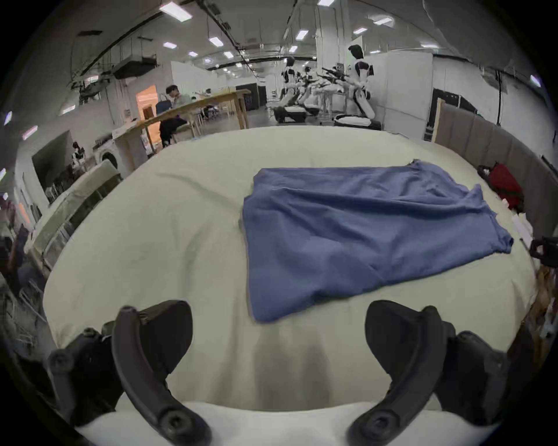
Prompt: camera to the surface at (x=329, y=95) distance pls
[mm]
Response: 2854 mm.

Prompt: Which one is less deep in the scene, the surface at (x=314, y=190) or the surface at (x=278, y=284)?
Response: The surface at (x=278, y=284).

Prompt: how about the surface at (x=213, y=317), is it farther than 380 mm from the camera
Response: No.

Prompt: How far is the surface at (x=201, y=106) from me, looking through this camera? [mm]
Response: 1265 mm.

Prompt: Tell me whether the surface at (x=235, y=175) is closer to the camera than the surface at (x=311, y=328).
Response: No.

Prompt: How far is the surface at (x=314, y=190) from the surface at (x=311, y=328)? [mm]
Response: 226 mm.

